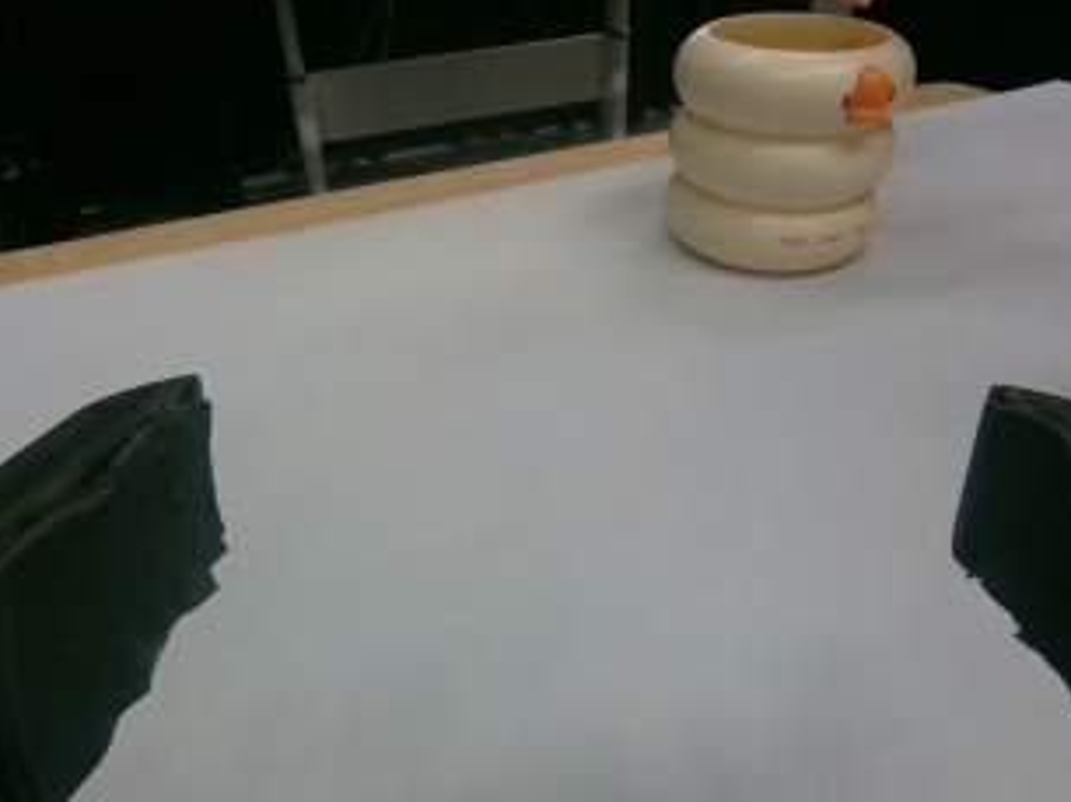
How wide should I open the fingers to get around the cup?
A. 199mm
B. 847mm
C. 96mm
D. 410mm
C
what depth is the cup at
A. 302mm
B. 169mm
A
